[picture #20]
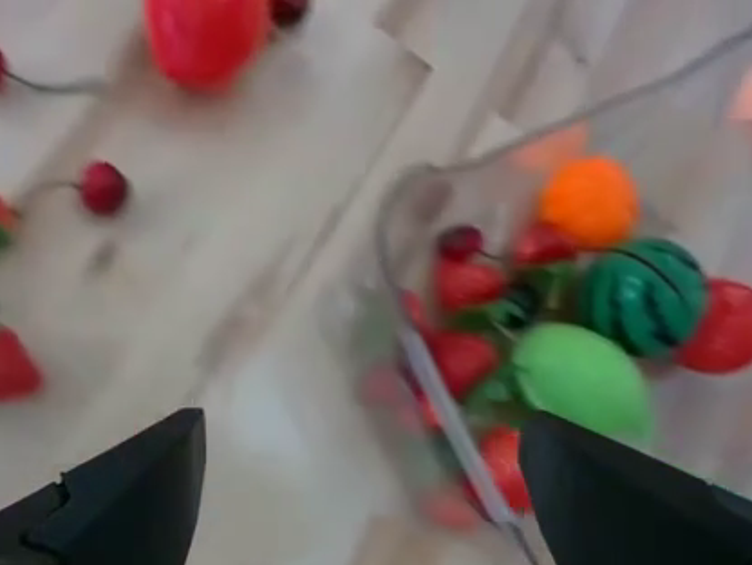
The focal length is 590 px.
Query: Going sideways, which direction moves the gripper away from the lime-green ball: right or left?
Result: left
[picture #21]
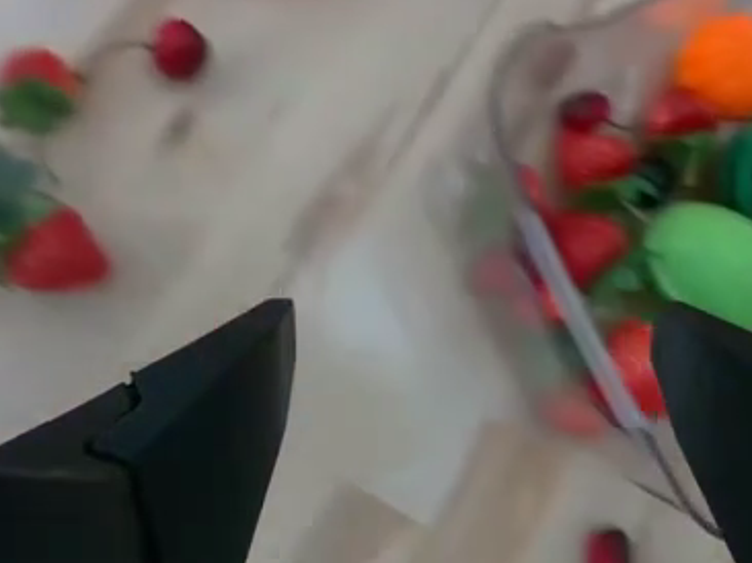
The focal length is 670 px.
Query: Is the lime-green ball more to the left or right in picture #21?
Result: right
